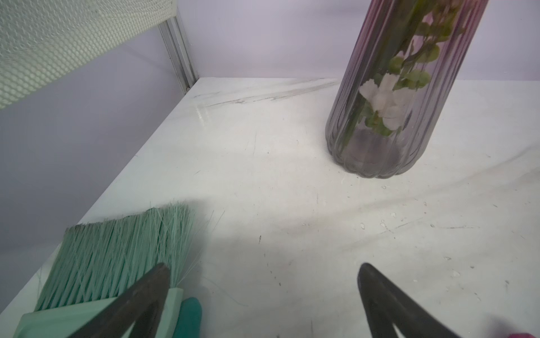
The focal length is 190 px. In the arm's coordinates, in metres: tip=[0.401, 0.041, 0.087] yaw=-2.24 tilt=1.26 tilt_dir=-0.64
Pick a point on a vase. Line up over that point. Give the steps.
Vase: at (415, 37)
Spot straight below the gripper: (274, 307)
Offset right in the image ≈ 0.110 m
Offset up in the image ≈ 0.119 m
Image right, in the arm's axes = (cos(yaw), sin(yaw)) = (cos(-2.24), sin(-2.24)) = (-0.620, -0.784)
Image up, in the arm's axes = (-sin(yaw), cos(yaw)) = (0.784, -0.620)
Move = offset right · image right + offset up · image up = 0.110 · (-0.620, -0.784) + 0.119 · (0.784, -0.620) = (0.025, -0.160) m
Goal = tip + move = (0.401, 0.041) + (0.025, -0.160) = (0.426, -0.119) m
Distance to move = √(0.025² + (-0.160)²) = 0.162 m
Lined up before moving (within 0.02 m)? 0.162 ≥ 0.02, so no
